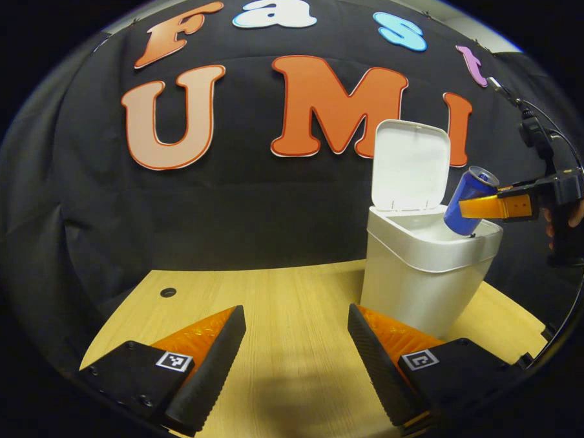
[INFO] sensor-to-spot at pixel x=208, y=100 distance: 367 mm
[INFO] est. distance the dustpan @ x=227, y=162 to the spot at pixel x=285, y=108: no dustpan visible
